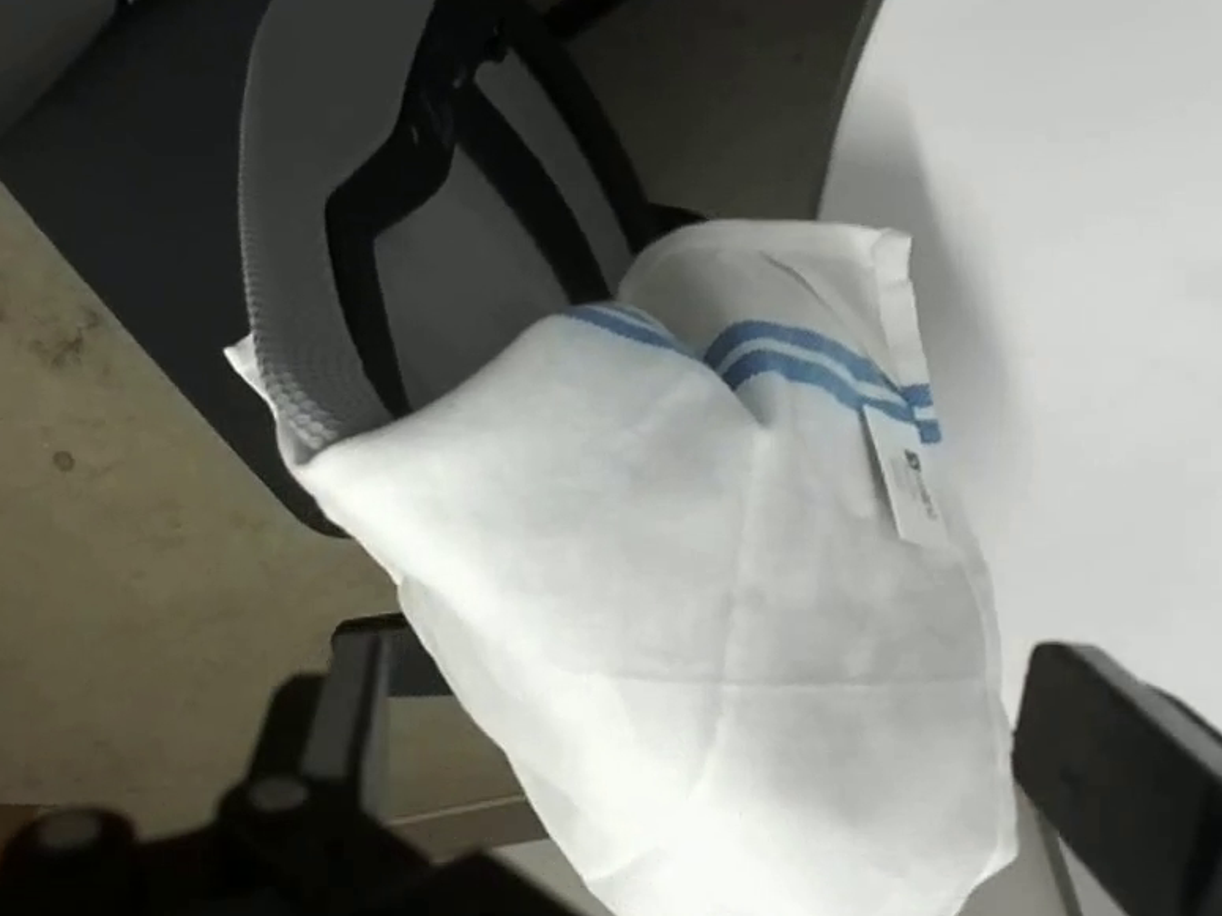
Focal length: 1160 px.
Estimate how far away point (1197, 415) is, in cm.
57.9
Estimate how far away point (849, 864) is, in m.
0.319
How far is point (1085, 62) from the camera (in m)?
0.485
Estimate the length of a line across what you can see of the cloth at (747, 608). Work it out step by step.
Real size ≈ 16.9 cm
Edges: (490, 736), (960, 504)
Size in pixels = √((960 − 490)² + (736 − 504)²) = 524 px
